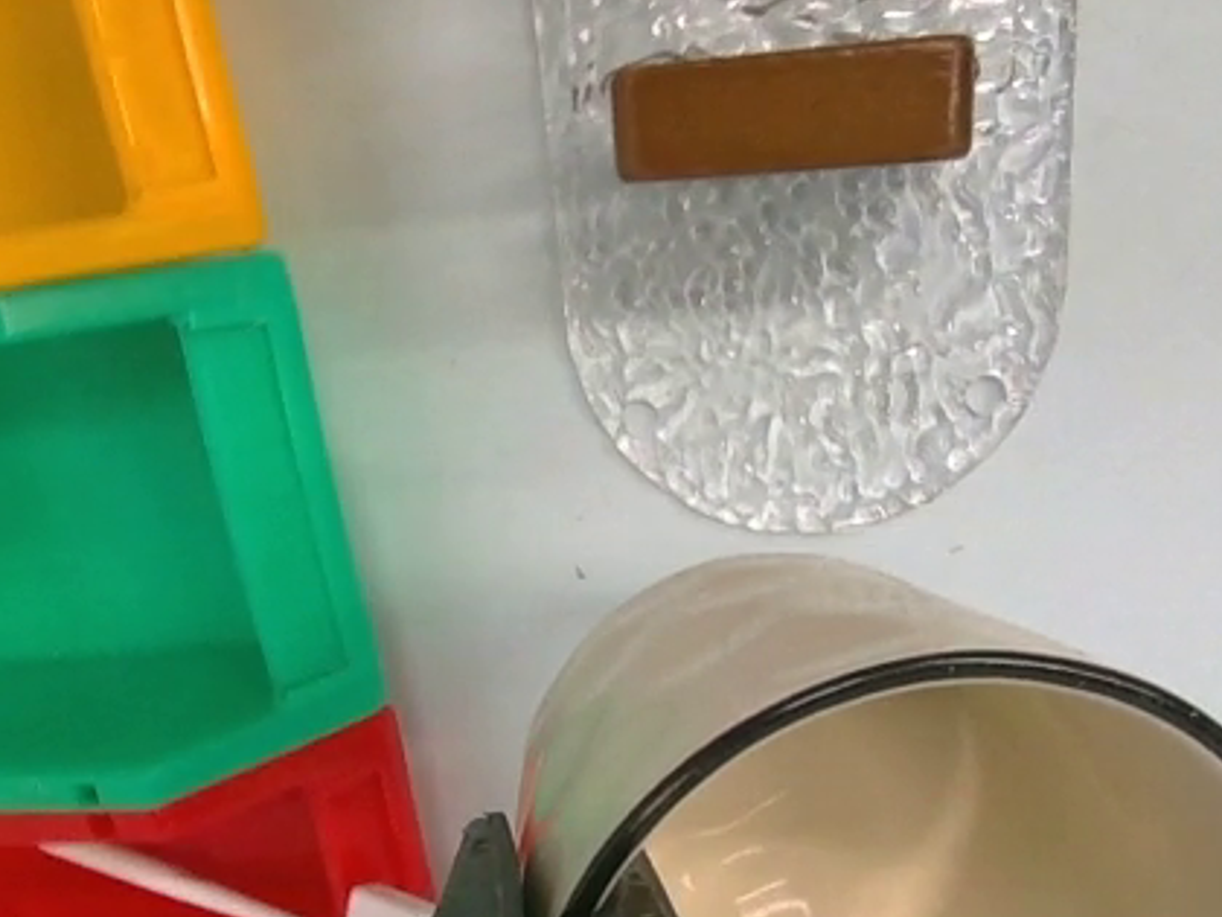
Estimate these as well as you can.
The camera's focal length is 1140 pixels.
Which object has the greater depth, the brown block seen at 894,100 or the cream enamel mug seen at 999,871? the brown block
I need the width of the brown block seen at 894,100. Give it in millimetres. 18 millimetres
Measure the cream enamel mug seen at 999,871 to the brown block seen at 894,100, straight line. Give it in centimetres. 12.2 centimetres
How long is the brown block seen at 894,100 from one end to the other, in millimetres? 59 millimetres
